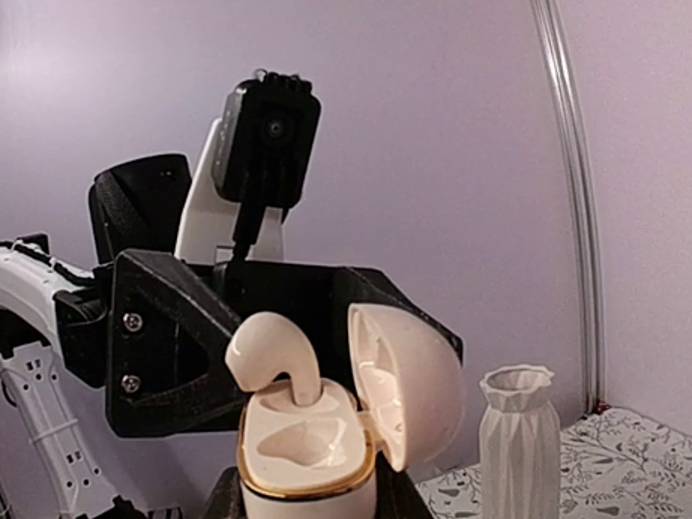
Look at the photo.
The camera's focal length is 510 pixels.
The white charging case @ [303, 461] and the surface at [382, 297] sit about 4.4 inches from each other.
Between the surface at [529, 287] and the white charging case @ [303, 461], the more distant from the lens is the surface at [529, 287].
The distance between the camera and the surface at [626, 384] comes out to 30.6 inches.
